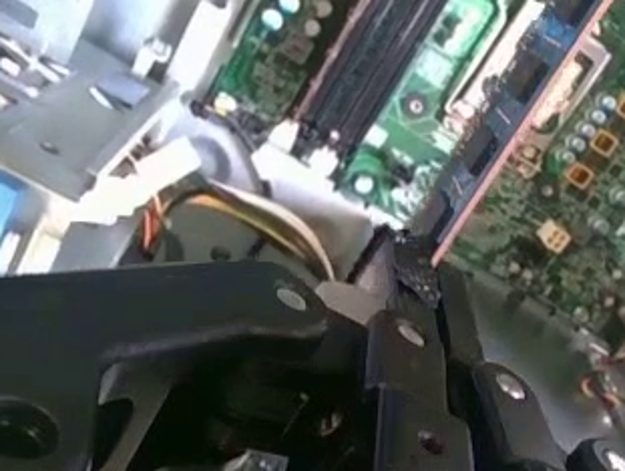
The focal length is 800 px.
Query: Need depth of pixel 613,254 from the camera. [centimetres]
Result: 38.5 centimeters
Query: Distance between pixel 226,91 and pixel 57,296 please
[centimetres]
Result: 28.5 centimeters
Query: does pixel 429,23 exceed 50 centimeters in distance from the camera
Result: no
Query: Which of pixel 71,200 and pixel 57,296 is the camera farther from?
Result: pixel 71,200
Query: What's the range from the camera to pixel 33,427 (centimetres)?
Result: 7.3 centimeters
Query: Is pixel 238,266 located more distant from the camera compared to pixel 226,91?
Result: no
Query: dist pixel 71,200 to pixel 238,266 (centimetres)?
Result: 13.5 centimeters
